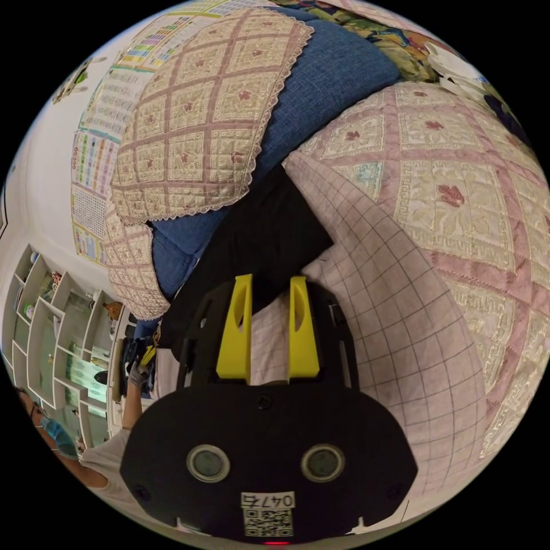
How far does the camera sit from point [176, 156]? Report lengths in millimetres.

477 millimetres.

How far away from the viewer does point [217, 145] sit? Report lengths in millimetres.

436 millimetres.

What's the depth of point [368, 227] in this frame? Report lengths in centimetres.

19.7 centimetres.

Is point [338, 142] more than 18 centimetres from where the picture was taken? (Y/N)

Y.

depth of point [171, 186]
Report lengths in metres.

0.561 metres.

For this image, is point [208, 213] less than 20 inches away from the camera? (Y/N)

N.

